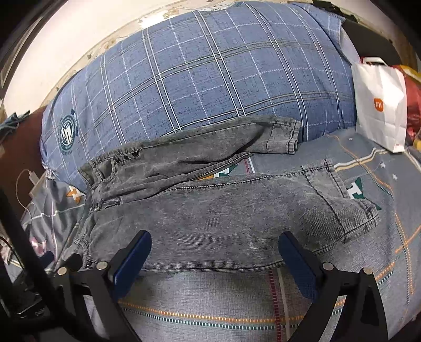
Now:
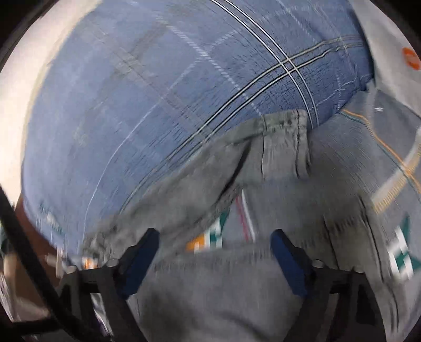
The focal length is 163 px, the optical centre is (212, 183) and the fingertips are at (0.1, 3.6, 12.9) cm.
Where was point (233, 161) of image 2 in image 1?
[250, 134]
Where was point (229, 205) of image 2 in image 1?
[238, 161]
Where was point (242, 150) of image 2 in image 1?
[258, 131]
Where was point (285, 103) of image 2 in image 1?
[290, 114]
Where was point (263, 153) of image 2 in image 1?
[269, 137]
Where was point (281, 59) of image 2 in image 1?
[296, 92]
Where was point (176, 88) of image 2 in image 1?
[236, 83]
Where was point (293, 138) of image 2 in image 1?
[289, 133]
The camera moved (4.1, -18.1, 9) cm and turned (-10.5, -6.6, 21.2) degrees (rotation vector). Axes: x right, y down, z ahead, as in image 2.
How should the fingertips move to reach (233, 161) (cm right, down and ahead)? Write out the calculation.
In image 1: (250, 134)
Lens distortion: too large to triangulate
Depth ≈ 23.9 cm
Right of the camera = (x - centre x) * depth / focal length = (233 - 212) * 23.9 / 163 = 3.1 cm
Down from the camera = (y - centre y) * depth / focal length = (161 - 183) * 23.9 / 163 = -3.2 cm
From the fingertips = (right, down, depth) - fingertips = (3.1, -3.2, 23.9) - (0.1, 3.6, 12.9) = (3.0, -6.8, 11.0) cm
Between the fingers? no
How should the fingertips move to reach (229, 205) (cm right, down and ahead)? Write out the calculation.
In image 1: (238, 161)
Lens distortion: small
Corrected for the turn = (238, 161) rotated by (10.5, 6.6, -21.2) degrees = (243, 117)
Shift in y = 117 - 205 = -88 px
Pixels from centre = 117 - 183 = -66 px
Depth = (focal length * move down - pixels from centre * move ahead) / shift = (163 * (-18.1) - (-66) * 9) / (-88) = (-2950.3 - (-594)) / (-88) = -2356.3 / (-88) = 26.8 cm
Right of the camera = (x - centre x) * depth / focal length = (229 - 212) * 26.8 / 163 = 2.8 cm
Down from the camera = (y - centre y) * depth / focal length = (205 - 183) * 26.8 / 163 = 3.6 cm
From the fingertips = (right, down, depth) - fingertips = (2.8, 3.6, 26.8) - (0.1, 3.6, 12.9) = (2.7, 0.0, 13.9) cm
Between the fingers? no
